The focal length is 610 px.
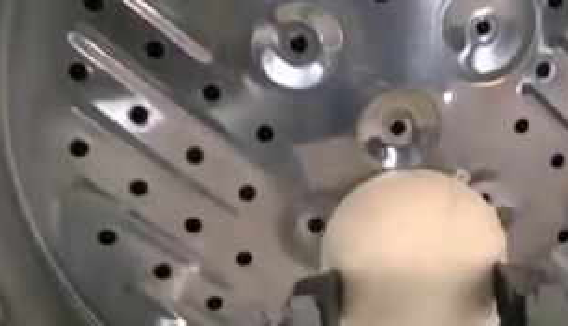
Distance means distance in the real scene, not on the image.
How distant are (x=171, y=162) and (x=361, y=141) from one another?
0.236 feet

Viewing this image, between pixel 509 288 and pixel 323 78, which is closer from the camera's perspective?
pixel 509 288

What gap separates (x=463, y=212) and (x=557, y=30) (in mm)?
84

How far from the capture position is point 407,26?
0.226 meters

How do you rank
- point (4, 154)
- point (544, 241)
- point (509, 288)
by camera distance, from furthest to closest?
point (544, 241) → point (4, 154) → point (509, 288)

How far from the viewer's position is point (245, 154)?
239 millimetres

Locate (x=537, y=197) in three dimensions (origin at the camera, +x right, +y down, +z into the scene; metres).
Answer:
(0.109, 0.015, 0.251)

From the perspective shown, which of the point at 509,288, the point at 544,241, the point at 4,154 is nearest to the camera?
the point at 509,288

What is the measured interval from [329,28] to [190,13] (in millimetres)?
49

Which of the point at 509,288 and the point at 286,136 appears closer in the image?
the point at 509,288

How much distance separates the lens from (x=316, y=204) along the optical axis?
246mm

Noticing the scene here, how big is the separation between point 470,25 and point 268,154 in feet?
0.304

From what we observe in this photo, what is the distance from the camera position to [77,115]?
0.757 ft

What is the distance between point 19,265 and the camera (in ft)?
0.736

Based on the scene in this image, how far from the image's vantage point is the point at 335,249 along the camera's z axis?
0.227 metres

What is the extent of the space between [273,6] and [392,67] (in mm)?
50

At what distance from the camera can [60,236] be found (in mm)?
241

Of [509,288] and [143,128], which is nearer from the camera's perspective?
[509,288]

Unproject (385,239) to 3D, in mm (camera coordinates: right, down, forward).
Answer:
(37, 28, 219)

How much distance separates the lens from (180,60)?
0.227 metres

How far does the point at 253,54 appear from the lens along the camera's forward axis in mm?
227

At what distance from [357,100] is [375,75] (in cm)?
1.2

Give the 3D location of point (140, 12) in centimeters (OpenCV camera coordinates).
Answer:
(-4.9, -5.2, 22.1)
